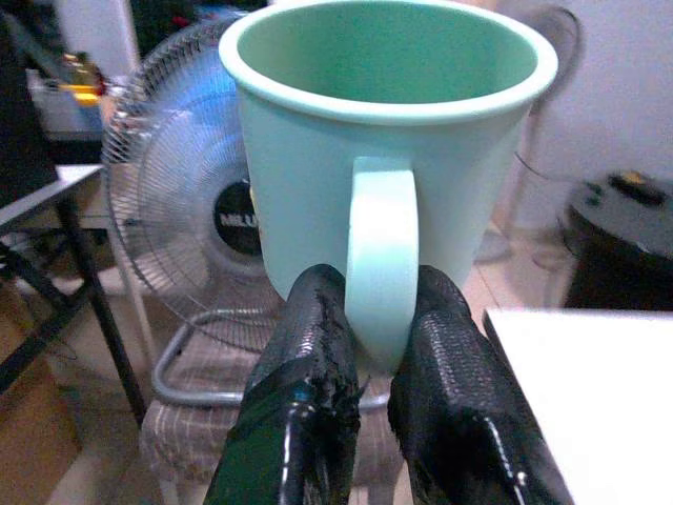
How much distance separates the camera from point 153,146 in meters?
0.477

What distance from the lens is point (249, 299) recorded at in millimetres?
561

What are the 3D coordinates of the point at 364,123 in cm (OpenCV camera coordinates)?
(0.5, -2.2, 7.7)

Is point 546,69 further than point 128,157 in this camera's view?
No

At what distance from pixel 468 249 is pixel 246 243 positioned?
0.416m

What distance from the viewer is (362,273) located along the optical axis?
6.9 cm

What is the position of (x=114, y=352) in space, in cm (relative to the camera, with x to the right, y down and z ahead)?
(-46.3, 21.9, 89.3)

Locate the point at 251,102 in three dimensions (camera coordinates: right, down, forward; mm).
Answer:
(-18, -32, 94)

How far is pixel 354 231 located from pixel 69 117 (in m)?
0.955

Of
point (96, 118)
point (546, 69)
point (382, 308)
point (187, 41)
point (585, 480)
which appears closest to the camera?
point (382, 308)

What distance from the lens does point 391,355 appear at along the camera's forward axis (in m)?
0.073

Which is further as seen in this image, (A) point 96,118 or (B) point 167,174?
(A) point 96,118

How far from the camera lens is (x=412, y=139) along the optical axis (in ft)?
0.258

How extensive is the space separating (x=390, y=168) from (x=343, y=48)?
7.3 centimetres

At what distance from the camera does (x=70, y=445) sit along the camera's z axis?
92.0 cm

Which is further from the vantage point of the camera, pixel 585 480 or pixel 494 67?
pixel 585 480

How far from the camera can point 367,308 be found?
0.070 m

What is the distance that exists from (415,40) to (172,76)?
0.404 m

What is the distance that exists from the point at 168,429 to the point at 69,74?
0.733m

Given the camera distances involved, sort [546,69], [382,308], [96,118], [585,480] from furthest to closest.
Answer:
[96,118] > [585,480] > [546,69] > [382,308]

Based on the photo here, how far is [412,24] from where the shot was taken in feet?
0.426

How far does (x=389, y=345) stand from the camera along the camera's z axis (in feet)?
0.235

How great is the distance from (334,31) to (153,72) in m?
0.404
